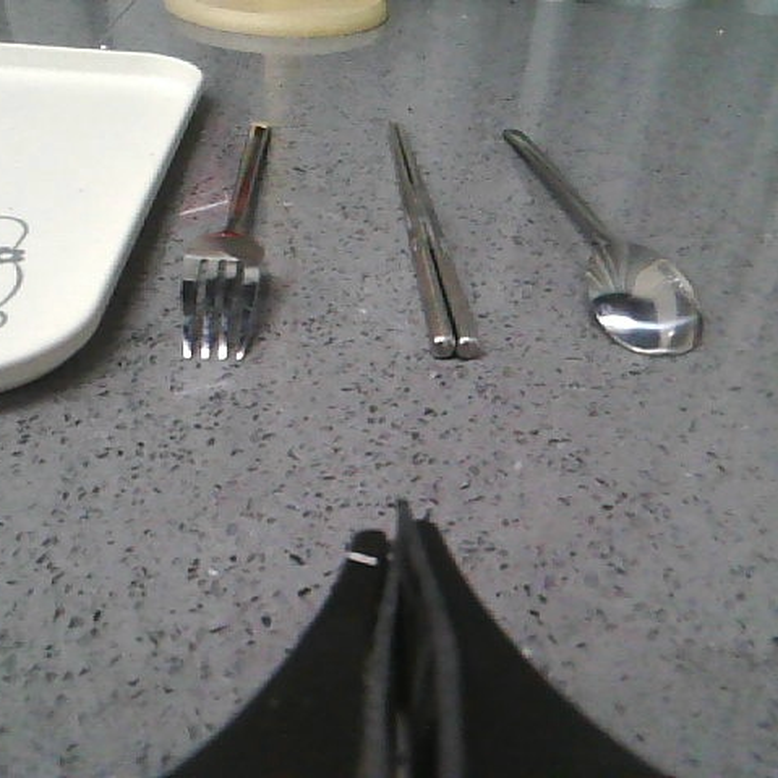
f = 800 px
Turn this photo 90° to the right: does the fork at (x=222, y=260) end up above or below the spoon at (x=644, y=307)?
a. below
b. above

b

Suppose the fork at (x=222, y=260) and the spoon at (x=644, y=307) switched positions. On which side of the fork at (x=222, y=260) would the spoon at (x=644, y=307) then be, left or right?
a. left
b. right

a

